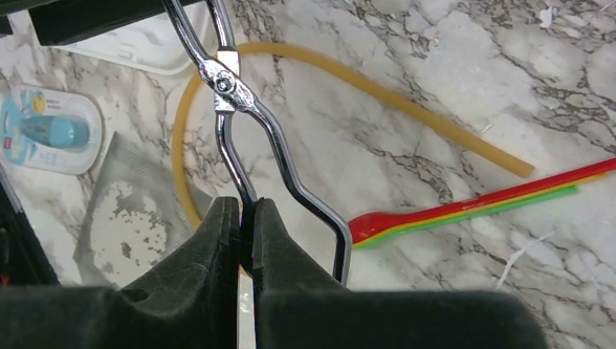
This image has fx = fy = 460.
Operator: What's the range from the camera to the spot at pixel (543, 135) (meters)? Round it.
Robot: Approx. 0.22 meters.
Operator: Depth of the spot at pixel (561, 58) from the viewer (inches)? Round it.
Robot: Approx. 9 inches.
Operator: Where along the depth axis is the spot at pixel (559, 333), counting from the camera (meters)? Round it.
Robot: Approx. 0.22 meters.
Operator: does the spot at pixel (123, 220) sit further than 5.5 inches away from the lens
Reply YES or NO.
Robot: YES.
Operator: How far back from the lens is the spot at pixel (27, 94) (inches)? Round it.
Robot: Approx. 16 inches.
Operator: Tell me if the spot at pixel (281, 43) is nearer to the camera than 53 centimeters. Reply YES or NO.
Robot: YES.
